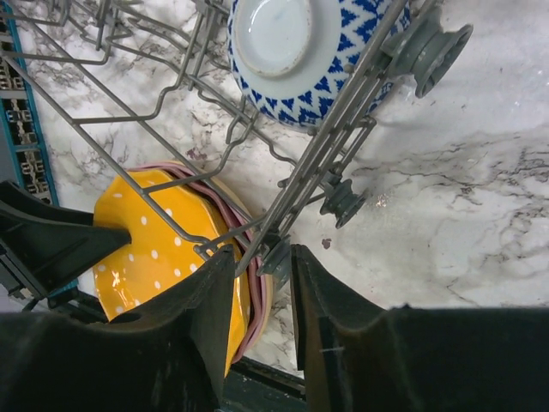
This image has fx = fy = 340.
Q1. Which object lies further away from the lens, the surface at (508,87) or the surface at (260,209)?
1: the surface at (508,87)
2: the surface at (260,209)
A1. 2

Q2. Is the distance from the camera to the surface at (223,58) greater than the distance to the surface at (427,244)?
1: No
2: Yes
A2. 2

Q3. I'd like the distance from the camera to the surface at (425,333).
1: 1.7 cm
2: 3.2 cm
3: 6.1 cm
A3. 2

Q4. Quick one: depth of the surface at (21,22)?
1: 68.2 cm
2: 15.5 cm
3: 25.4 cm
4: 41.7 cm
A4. 4

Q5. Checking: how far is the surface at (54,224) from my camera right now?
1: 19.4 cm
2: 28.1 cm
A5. 2

